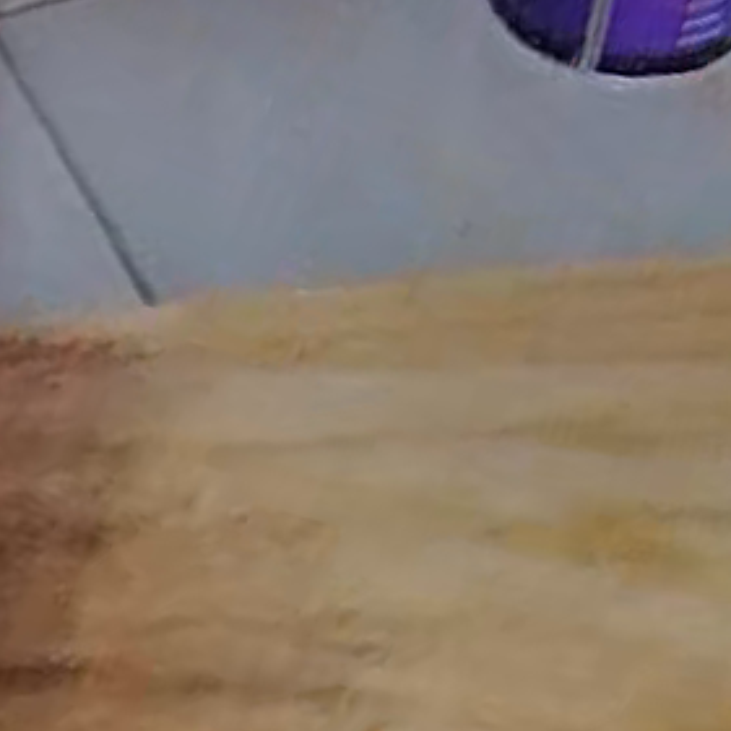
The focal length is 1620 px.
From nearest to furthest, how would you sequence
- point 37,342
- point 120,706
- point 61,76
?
point 120,706
point 37,342
point 61,76

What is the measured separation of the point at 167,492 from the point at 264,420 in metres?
0.039

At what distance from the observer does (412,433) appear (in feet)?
1.673

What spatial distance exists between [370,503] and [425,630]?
4.5cm

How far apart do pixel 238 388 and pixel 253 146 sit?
23.4cm

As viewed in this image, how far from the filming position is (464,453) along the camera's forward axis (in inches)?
19.92

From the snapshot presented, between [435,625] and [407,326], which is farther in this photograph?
[407,326]

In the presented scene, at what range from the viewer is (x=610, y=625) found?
469mm

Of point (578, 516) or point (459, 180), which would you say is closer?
point (578, 516)

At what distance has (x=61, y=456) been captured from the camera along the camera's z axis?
0.500 metres

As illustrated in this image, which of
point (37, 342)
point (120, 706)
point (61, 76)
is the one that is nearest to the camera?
point (120, 706)

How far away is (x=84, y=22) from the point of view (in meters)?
0.670

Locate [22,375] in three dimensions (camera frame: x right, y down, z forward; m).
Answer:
(-0.108, 0.003, 0.512)

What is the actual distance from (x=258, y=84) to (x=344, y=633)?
31.5 cm

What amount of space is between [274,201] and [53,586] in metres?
0.307

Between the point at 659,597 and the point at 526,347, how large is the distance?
0.319 ft

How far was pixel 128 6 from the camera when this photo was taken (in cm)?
66.9

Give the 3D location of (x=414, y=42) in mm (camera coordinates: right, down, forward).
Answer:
(21, -134, 672)

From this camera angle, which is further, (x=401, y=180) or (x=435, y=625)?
(x=401, y=180)

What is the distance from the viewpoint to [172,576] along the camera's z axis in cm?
47.6

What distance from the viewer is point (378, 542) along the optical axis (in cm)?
48.2

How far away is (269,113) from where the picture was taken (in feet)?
2.341

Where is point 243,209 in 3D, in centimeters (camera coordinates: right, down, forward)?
(-5.6, -7.2, 74.3)
